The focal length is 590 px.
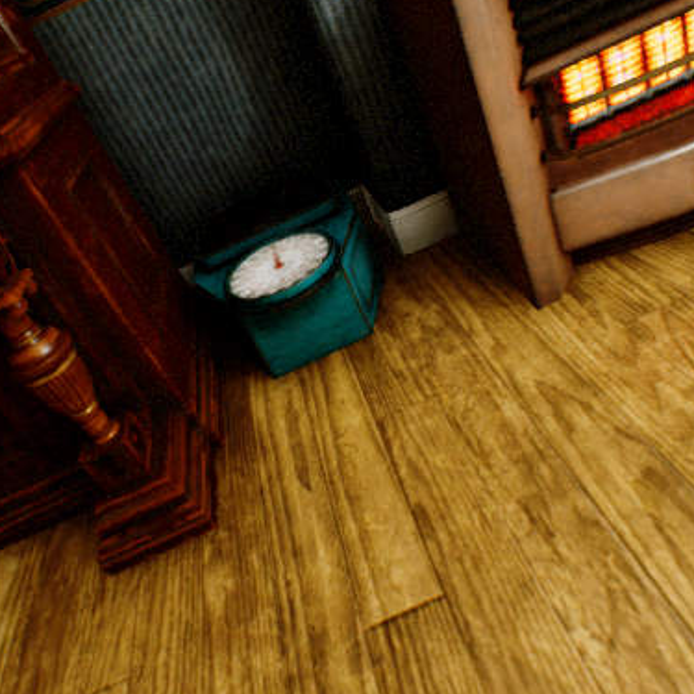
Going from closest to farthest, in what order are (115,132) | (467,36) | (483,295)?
1. (467,36)
2. (483,295)
3. (115,132)

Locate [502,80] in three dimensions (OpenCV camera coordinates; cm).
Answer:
(33, -57, 120)

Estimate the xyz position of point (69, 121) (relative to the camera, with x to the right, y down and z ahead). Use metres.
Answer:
(-0.79, -0.64, 1.55)

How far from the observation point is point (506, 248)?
5.12 ft

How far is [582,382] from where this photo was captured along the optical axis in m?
1.35

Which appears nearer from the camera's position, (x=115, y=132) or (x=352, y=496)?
(x=352, y=496)

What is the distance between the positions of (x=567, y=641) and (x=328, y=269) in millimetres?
931

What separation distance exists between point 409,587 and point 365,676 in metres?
0.16

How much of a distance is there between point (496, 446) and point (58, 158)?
4.00 feet

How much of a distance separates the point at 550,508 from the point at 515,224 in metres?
0.63

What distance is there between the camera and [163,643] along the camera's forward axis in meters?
1.26

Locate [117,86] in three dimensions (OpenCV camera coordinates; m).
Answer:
(-0.75, -0.85, 1.78)

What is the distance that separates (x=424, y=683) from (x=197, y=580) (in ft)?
1.75

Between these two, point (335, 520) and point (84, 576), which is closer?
point (335, 520)

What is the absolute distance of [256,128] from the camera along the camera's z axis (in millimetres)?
1962

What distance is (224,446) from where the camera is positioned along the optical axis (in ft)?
5.30

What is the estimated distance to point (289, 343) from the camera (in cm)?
169

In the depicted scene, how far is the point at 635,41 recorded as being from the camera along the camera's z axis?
1.40m

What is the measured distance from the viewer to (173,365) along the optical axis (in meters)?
1.60

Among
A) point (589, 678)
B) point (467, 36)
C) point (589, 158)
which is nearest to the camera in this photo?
point (589, 678)

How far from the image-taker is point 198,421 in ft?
5.24

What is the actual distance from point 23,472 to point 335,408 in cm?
84
